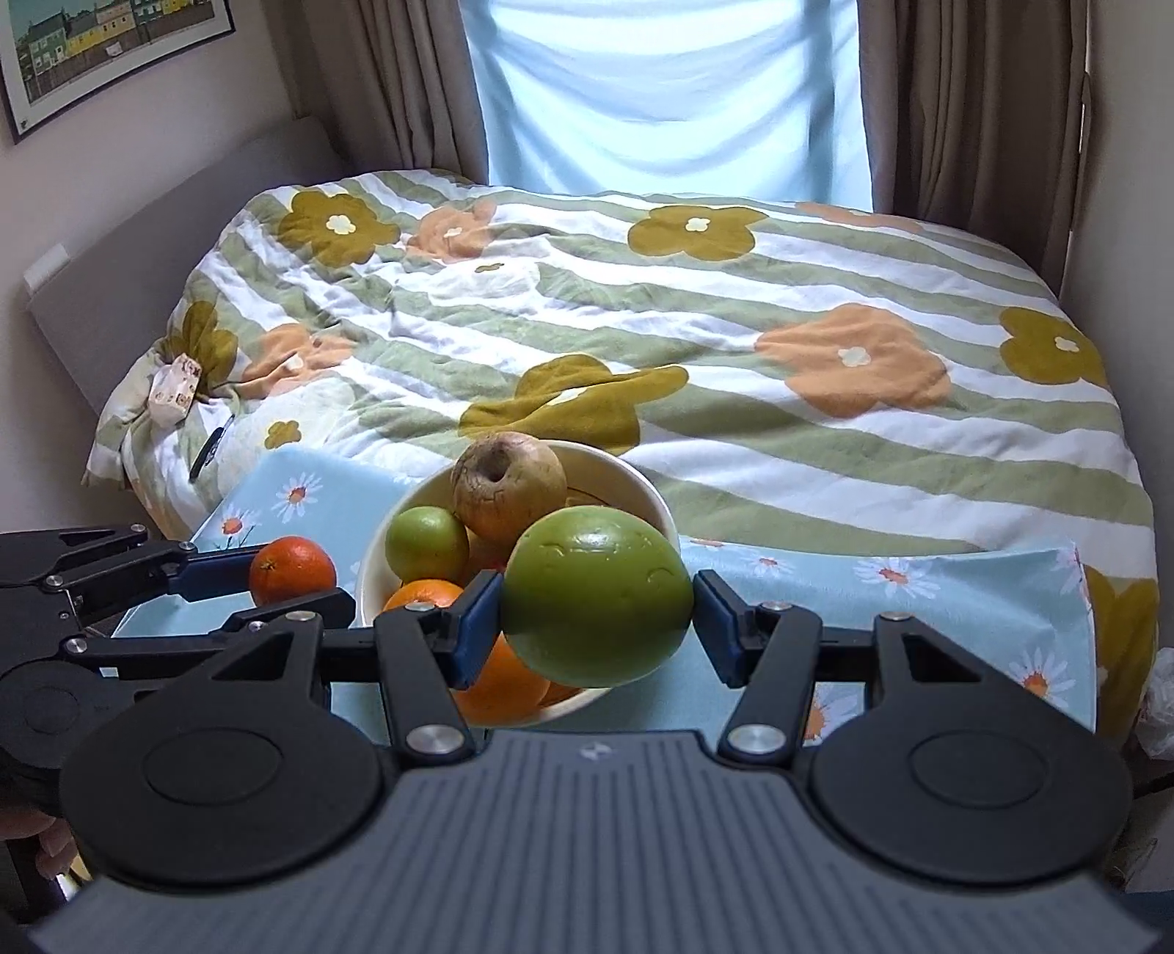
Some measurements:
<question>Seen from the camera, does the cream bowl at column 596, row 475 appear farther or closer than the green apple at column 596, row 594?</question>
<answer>farther</answer>
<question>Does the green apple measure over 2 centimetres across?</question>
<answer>yes</answer>
